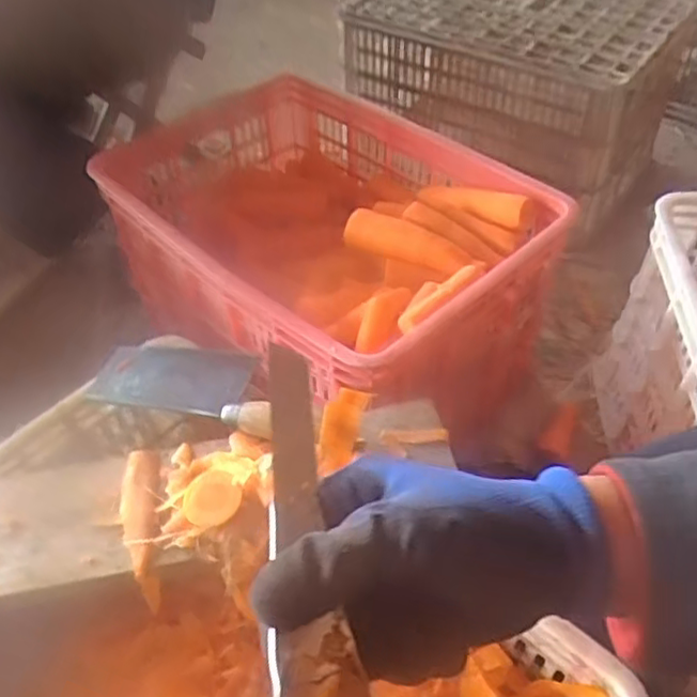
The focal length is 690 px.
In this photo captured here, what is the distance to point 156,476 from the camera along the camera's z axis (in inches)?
21.05

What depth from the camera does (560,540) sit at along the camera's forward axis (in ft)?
0.914

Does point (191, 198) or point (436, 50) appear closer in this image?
point (191, 198)

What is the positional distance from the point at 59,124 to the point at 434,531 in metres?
1.174

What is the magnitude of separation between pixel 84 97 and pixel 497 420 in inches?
33.90

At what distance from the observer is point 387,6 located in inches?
45.28

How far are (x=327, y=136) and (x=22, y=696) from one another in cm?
77.4

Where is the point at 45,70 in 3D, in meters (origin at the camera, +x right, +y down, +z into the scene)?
(-0.485, -0.446, 1.107)

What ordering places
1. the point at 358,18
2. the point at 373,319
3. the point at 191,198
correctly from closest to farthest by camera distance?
the point at 373,319 → the point at 191,198 → the point at 358,18

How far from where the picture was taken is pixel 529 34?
36.58 inches

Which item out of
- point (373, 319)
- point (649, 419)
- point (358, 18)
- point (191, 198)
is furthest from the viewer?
point (358, 18)

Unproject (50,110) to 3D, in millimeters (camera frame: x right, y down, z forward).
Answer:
(-509, -406, 1181)

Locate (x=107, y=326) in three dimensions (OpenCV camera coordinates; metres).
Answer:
(-0.348, -0.032, 0.999)

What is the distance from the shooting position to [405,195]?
0.887m

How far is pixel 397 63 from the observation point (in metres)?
1.111

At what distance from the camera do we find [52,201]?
1.300m

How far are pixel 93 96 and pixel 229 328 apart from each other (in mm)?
605

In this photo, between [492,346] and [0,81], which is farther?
[0,81]

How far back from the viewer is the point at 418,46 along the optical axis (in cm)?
109.8

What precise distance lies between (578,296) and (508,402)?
0.273 meters

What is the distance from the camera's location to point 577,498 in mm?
285

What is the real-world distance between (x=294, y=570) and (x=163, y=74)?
108.6cm

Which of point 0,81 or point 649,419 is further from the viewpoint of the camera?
point 0,81
